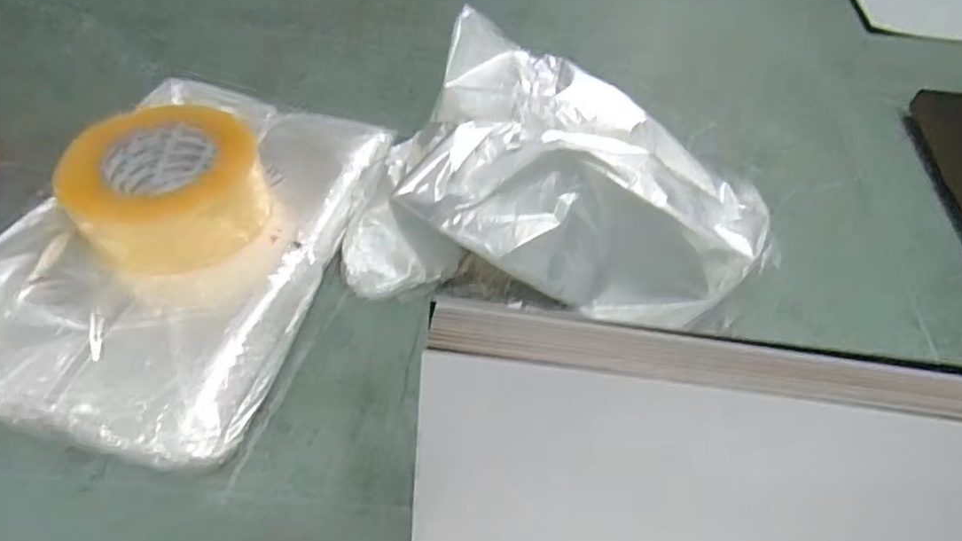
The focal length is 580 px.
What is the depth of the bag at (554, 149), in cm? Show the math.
Edge pixels: (399, 143), (715, 308)
Real span ≈ 27.7 cm
Span in pixels = √((715 - 399)² + (308 - 143)²) = 356 px
Depth = focal length × real span / span in pixels = 580 × 27.7 / 356 = 45.1 cm
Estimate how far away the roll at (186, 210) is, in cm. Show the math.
Edge pixels: (51, 187), (269, 187)
Real span ≈ 16.2 cm
Span in pixels = 269 - 51 = 218 px
Depth = focal length × real span / span in pixels = 580 × 16.2 / 218 = 43.1 cm
